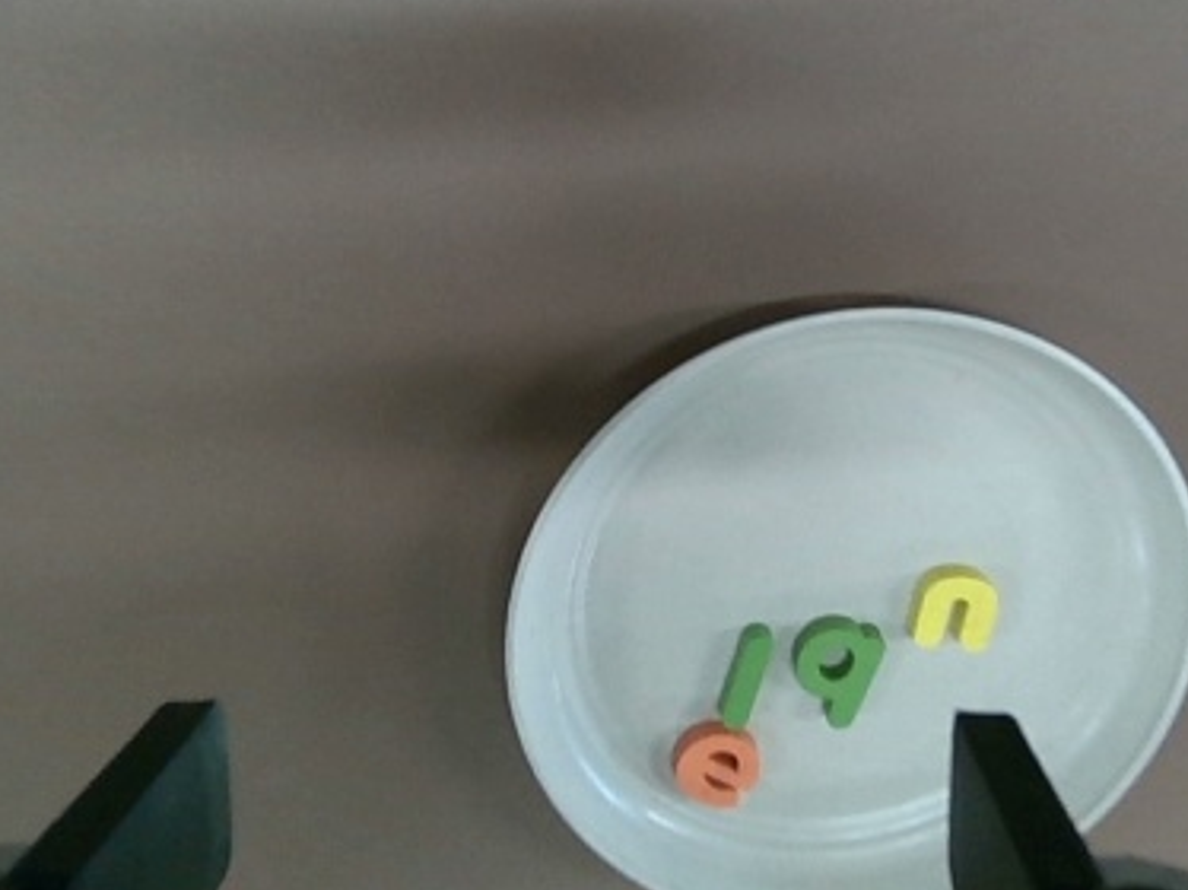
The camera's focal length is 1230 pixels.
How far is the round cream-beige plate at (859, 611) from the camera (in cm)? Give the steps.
True size: about 19.7 cm
Edges: (544, 788), (1163, 442)
Size in the image = sqrt((1163 - 544)^2 + (788 - 442)^2) = 709 px
Distance = focal length * true size / size in the image = 1230 * 19.7 / 709 = 34.2 cm
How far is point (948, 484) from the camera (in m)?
0.356
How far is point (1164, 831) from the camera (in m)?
0.402
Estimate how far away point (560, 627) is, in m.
0.349
